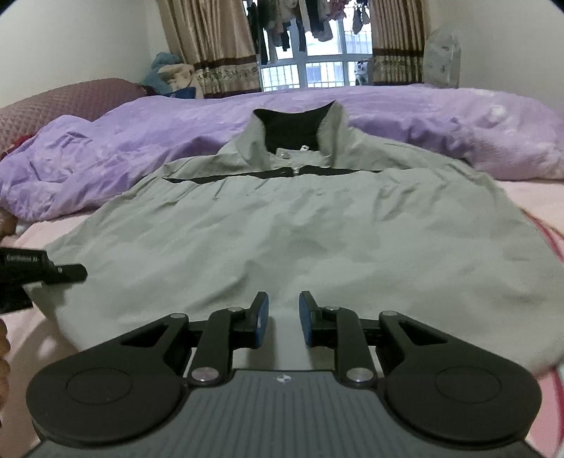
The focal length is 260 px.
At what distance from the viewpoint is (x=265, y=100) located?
1.922 ft

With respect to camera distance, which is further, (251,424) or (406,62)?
(406,62)

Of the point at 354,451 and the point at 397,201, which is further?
the point at 397,201

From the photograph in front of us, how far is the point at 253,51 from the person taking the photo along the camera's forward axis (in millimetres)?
1829

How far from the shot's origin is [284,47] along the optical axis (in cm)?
273.2

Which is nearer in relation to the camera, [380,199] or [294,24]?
[380,199]

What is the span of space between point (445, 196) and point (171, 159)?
0.408 metres

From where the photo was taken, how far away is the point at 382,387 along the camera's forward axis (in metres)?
0.050

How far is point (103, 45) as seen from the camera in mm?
1298

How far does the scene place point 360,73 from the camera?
241.8 centimetres

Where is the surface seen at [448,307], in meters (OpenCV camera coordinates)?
(0.108, 0.047, 0.140)

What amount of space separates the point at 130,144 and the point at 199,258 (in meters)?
0.559

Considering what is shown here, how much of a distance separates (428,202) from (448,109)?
368 mm

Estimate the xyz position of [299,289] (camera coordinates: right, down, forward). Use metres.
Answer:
(0.010, 0.033, 0.157)

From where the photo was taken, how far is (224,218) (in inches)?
8.89

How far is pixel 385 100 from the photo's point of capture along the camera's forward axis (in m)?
0.472

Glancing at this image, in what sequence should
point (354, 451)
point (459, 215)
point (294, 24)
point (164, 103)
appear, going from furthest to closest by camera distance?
point (294, 24) > point (164, 103) > point (459, 215) > point (354, 451)

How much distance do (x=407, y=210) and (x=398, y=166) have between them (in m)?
0.114

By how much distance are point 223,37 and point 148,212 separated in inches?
86.25

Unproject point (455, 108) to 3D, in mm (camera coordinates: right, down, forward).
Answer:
(377, -279, 427)

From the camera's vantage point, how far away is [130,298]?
161mm

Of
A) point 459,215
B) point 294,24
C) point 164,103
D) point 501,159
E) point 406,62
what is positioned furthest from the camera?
point 294,24

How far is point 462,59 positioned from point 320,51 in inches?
80.00
